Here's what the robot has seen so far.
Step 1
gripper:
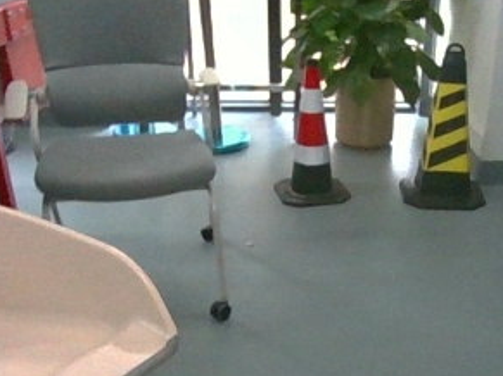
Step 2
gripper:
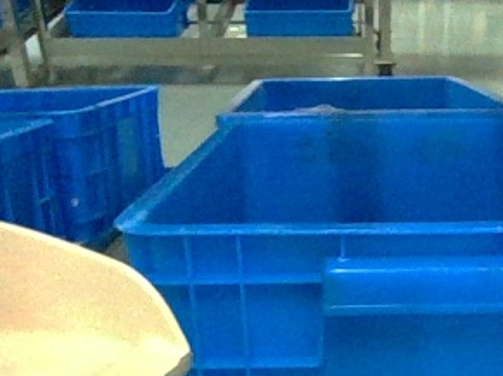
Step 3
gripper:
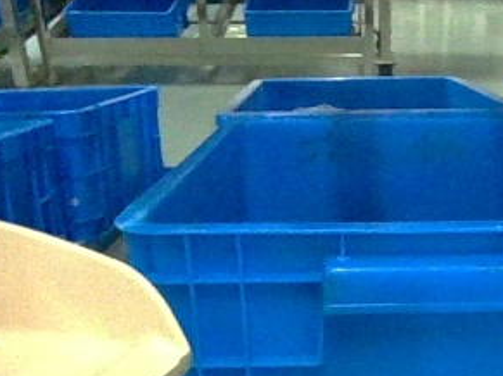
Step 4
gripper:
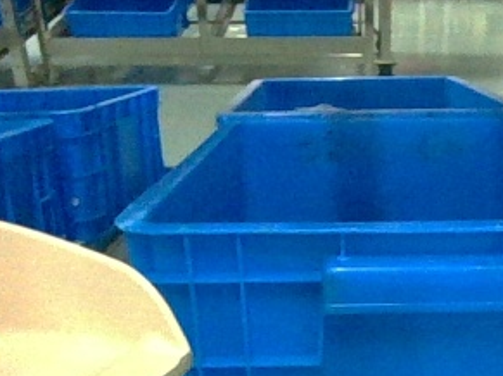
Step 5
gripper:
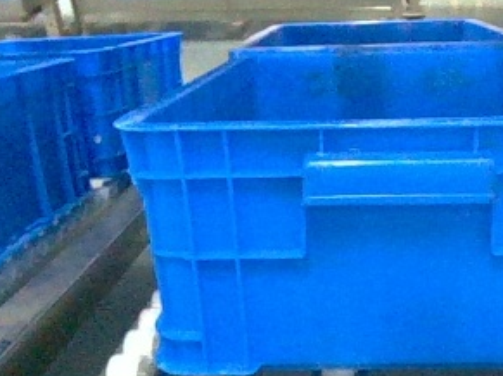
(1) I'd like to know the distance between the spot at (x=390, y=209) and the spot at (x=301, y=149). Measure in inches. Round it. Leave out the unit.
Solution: 2
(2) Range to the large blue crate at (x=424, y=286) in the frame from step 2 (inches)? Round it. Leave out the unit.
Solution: 13
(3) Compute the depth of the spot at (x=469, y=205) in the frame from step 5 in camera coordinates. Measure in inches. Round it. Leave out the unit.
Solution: 15
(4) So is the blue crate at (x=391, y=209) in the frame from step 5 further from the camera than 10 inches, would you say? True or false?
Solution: True
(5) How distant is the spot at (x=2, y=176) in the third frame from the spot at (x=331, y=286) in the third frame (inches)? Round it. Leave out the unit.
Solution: 18
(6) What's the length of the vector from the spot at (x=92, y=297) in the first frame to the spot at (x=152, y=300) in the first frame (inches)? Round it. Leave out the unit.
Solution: 1
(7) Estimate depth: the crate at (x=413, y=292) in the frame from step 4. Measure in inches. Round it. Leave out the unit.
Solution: 13
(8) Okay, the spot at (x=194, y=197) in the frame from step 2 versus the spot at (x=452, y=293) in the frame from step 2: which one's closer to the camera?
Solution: spot at (x=452, y=293) in the frame from step 2
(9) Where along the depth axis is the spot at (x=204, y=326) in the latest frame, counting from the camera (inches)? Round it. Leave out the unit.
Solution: 17
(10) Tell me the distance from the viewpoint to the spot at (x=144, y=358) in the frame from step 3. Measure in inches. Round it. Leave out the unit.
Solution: 10
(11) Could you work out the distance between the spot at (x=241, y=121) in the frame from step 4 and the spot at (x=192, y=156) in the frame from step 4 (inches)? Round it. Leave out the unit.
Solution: 8
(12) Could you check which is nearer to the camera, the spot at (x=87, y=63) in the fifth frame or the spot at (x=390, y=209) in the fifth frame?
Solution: spot at (x=390, y=209) in the fifth frame
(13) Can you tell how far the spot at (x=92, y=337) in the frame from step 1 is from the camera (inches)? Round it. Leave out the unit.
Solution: 11
